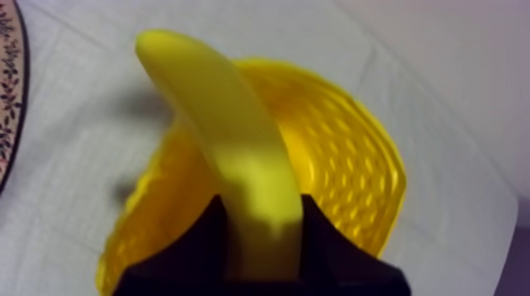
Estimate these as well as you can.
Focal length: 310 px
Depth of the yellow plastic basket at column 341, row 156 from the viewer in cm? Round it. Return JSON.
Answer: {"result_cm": 28}
